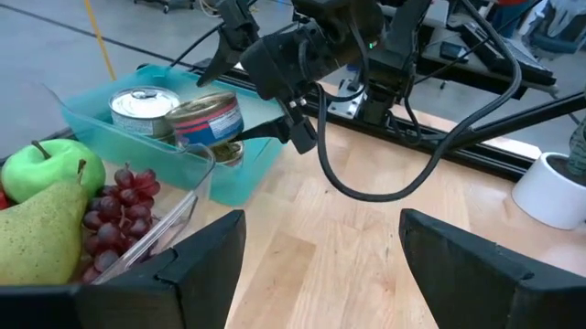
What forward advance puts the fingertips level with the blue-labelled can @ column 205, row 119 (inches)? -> around 9.2 in
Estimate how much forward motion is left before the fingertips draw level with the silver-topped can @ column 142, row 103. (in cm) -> around 29.0 cm
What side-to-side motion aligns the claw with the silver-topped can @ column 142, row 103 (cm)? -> 20.9 cm to the left
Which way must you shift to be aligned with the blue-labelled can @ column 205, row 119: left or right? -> left
